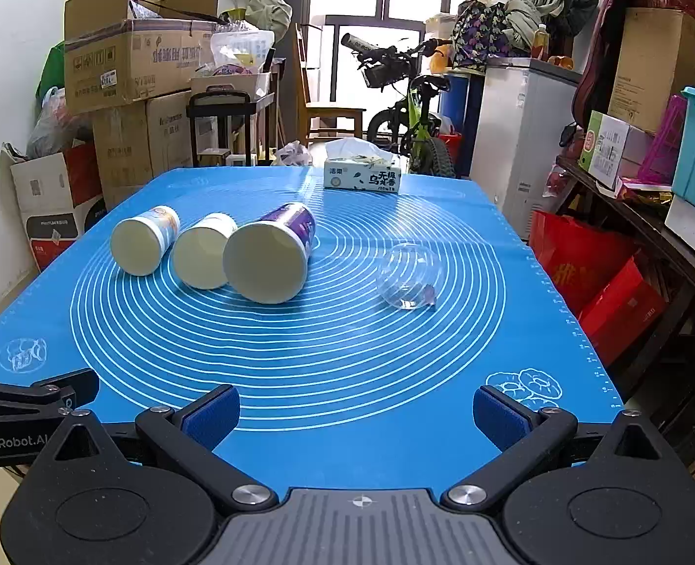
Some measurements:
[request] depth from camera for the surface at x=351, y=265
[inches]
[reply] Approximately 16.2 in
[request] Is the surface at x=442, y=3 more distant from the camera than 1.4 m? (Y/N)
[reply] Y
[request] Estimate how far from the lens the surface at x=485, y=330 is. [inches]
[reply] Approximately 12.8 in
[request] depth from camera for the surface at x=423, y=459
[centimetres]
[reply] Approximately 21.3 cm
